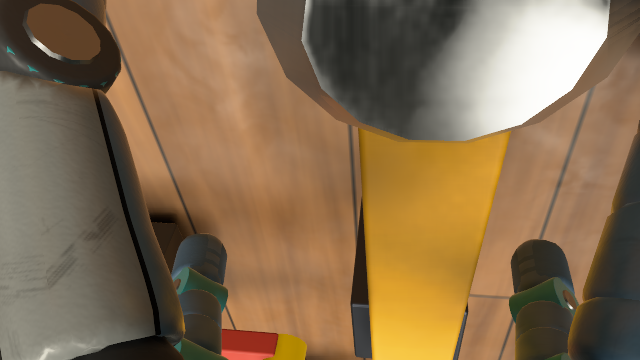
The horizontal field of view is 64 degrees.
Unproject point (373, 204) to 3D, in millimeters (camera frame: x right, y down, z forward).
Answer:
(12, 5, 112)

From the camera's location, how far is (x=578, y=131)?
1.032 feet

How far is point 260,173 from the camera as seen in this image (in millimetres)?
379

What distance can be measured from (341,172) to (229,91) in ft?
0.320

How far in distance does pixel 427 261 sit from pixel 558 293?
0.036 meters

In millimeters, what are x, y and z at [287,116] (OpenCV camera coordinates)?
(-21, -42, 337)

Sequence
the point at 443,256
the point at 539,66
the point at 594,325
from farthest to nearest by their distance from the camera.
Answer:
the point at 443,256, the point at 539,66, the point at 594,325

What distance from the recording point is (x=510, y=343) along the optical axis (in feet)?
1.652

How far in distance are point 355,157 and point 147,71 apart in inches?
5.81

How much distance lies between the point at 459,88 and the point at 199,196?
35.3 centimetres

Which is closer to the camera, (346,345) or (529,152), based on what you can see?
(529,152)

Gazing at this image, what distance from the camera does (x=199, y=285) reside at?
14.3 cm

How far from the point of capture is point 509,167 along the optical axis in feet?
1.124

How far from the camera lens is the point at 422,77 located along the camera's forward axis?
0.244 feet

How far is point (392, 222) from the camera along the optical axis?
0.383 ft

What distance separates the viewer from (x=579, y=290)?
0.428 metres

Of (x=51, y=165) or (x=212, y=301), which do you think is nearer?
(x=51, y=165)

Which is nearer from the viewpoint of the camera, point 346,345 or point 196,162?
point 196,162

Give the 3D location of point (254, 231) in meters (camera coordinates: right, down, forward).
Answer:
(-0.055, 0.043, 0.430)

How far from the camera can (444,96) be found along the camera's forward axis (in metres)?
0.077

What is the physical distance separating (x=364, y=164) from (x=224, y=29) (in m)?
0.221

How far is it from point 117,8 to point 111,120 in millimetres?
271

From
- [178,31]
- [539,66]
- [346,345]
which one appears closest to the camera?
[539,66]
